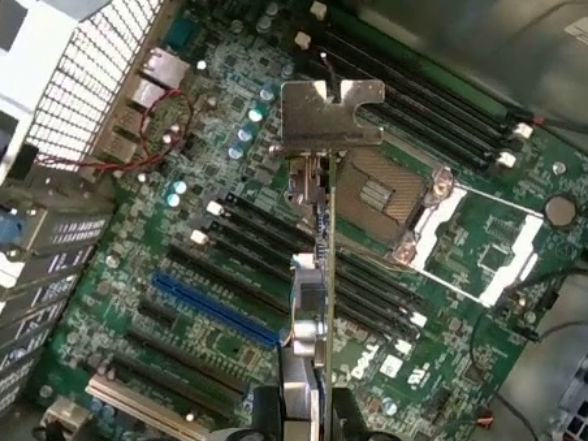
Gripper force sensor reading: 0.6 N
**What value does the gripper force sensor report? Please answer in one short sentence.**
The gripper force sensor reports 0.6 N.

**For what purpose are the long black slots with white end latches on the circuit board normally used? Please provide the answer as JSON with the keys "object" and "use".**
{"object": "memory slots", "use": "holding RAM modules and connecting them to the motherboard"}

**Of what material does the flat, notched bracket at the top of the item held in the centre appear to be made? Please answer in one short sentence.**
The bracket appears to be made of metal.

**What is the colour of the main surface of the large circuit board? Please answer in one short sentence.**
The main surface of the circuit board is green.

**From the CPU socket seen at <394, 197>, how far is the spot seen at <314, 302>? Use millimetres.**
Roughly 200 mm.

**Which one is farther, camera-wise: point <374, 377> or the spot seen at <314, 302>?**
The farther one is point <374, 377>.

